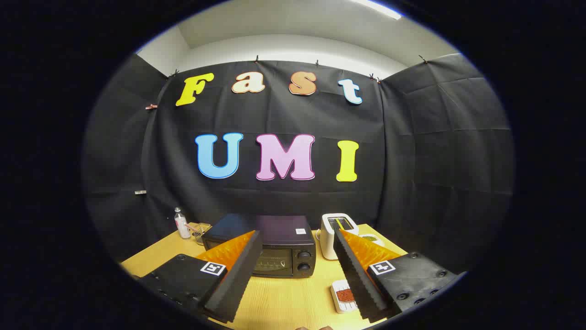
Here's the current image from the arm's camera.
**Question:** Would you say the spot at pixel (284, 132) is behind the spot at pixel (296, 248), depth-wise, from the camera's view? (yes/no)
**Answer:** Yes.

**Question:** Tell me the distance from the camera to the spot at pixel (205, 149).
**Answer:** 0.788 m.

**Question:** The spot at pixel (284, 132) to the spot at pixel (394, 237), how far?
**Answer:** 1.177 m.

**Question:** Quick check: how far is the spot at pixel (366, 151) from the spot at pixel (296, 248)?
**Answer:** 0.904 m.

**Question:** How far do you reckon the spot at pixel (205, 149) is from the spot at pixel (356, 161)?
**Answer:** 0.987 m.

